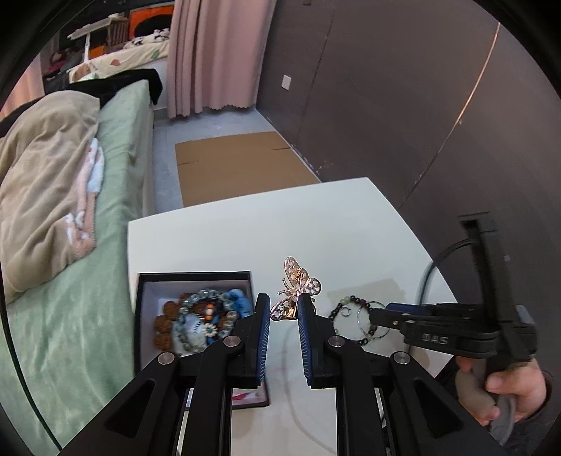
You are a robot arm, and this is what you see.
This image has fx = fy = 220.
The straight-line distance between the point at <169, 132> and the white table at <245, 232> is 135.6 cm.
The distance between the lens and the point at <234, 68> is 111.2 cm.
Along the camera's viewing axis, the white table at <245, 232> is 28.3 cm out.
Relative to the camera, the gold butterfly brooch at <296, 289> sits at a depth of 13.2 cm.
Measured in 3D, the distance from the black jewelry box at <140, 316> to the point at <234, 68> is 162.3 cm.
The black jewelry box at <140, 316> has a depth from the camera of 15.0 cm.
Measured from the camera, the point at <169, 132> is 117.2 cm away.
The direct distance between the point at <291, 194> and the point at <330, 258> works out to 12.3 cm.
